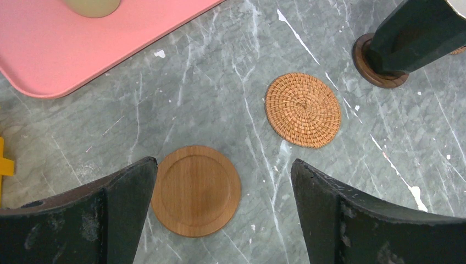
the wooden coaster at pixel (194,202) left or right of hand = left
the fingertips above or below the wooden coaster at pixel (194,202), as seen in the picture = above
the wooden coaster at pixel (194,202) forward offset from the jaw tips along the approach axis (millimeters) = 14
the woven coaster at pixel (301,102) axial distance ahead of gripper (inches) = 5
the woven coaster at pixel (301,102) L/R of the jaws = right
